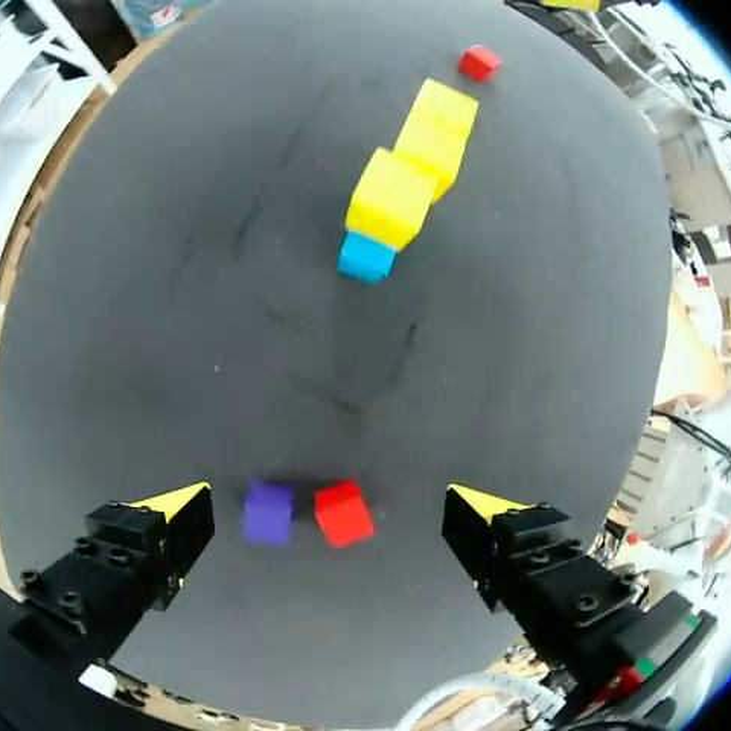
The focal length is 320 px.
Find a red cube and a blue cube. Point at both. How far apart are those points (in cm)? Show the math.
Red cube: at (344, 518), depth ≈ 18.6 cm
Blue cube: at (364, 258), depth ≈ 17.4 cm
Gap in the image plane ≈ 15.7 cm
Depth gap = 18.6 − 17.4 = 1.2 cm
Total distance = √(gap in the image plane² + depth gap²) = √(15.7² + 1.2²) = 15.7 cm
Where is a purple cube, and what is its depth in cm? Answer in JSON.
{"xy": [270, 501], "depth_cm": 19.1}
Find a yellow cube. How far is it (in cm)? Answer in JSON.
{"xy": [392, 201], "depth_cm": 11.4}
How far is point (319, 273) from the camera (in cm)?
20.2
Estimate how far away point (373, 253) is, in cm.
17.2
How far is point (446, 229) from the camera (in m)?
0.203
